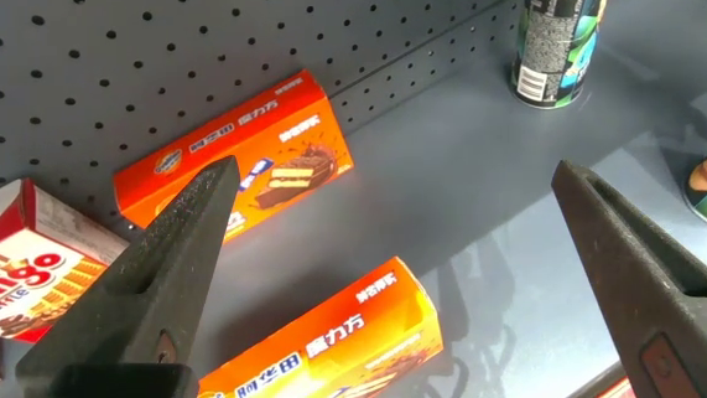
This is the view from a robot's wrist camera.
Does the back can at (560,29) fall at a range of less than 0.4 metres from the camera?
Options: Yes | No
Yes
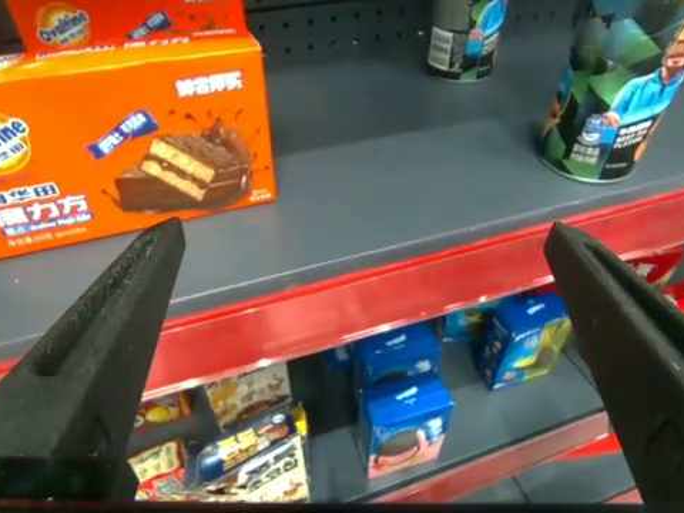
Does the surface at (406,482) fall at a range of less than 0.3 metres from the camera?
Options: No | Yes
No
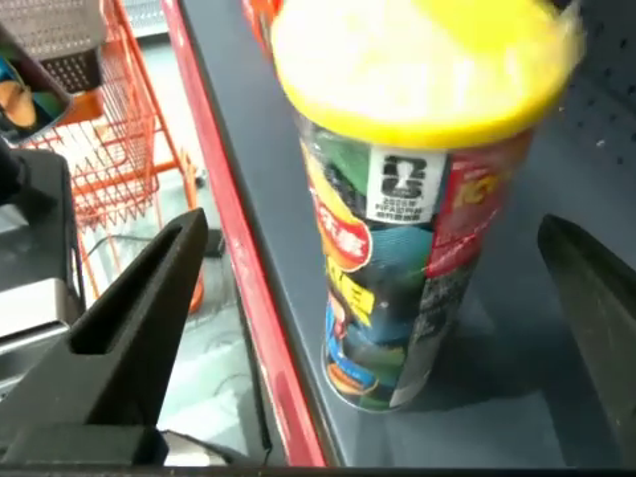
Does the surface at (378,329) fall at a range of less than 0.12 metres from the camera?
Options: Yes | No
No
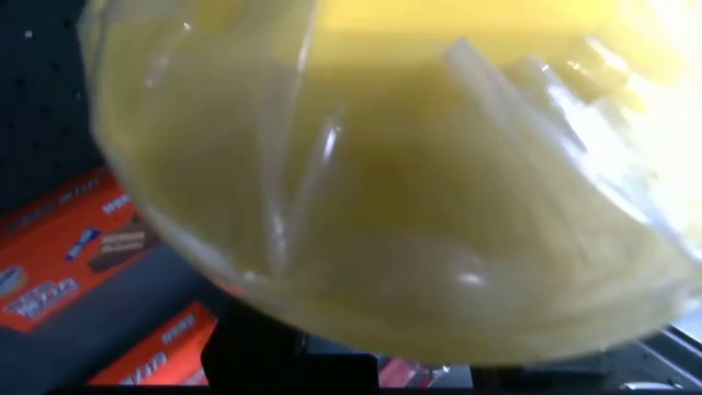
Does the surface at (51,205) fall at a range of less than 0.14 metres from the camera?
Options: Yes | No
No
